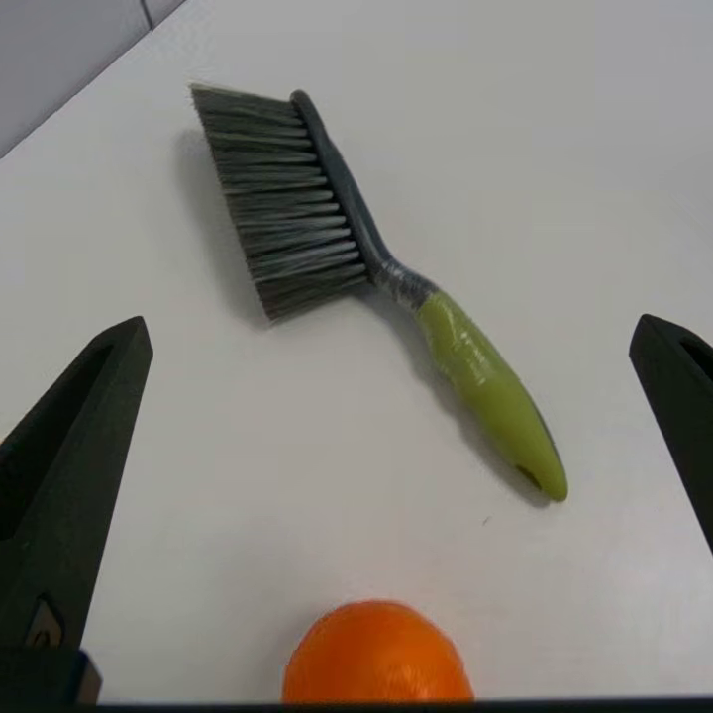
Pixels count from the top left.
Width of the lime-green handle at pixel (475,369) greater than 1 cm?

yes

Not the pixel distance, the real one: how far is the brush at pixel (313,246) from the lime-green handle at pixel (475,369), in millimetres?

105

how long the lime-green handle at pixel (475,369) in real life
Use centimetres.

11.5

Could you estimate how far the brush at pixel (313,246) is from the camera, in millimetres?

333

